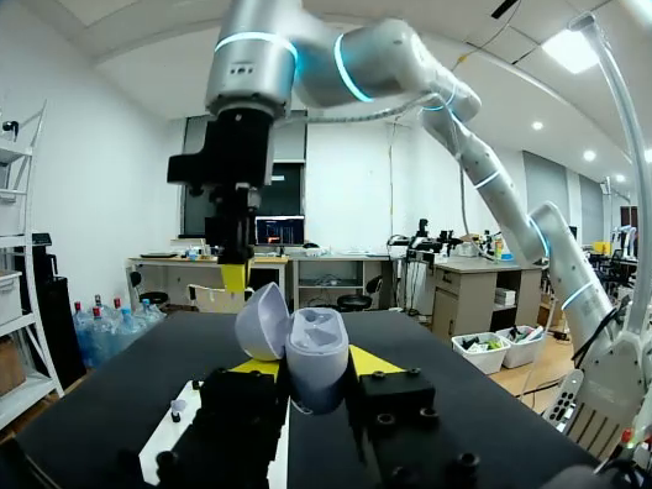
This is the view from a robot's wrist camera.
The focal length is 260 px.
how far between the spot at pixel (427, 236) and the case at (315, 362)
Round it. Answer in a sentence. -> My estimate is 2.3 meters.
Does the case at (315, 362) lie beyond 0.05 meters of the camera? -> Yep.
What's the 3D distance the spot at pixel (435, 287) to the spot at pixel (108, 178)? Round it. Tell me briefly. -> Best guess: 3.1 meters.
